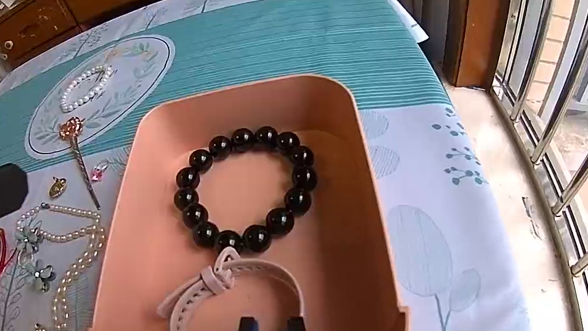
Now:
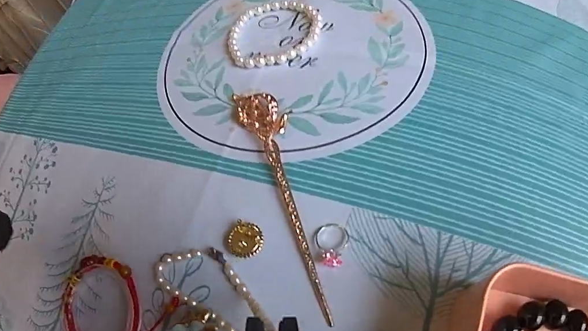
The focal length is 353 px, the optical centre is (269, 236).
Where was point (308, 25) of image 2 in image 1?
[102, 75]
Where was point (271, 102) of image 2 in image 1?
[76, 120]
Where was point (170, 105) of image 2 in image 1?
[30, 146]
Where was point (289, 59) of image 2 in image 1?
[90, 97]
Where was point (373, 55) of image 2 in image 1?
[135, 75]
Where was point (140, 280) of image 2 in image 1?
[8, 234]
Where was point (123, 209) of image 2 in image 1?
hidden
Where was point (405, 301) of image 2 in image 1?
hidden
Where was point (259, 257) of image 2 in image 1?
[66, 193]
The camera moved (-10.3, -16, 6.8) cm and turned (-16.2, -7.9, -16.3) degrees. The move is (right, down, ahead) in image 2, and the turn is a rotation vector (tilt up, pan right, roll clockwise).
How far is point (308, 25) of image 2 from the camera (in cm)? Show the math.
Match in image 1: (102, 75)
Lens distortion: too large to triangulate
Depth ≈ 22.5 cm
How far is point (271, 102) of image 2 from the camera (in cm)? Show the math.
Match in image 1: (76, 120)
Lens distortion: too large to triangulate
Depth ≈ 20.2 cm
